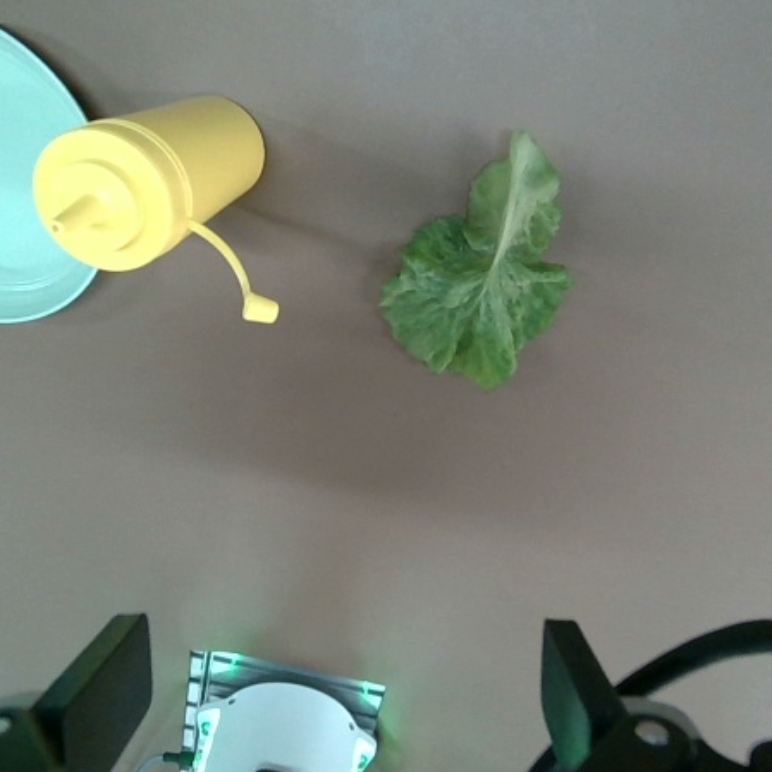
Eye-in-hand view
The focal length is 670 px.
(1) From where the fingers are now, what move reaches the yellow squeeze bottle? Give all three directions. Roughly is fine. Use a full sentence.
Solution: In the end effector's own frame, reaching the yellow squeeze bottle takes a move of 96 millimetres left, 134 millimetres up and 132 millimetres forward.
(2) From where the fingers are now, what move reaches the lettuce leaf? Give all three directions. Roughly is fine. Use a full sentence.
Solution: In the end effector's own frame, reaching the lettuce leaf takes a move of 65 millimetres right, 92 millimetres up and 294 millimetres forward.
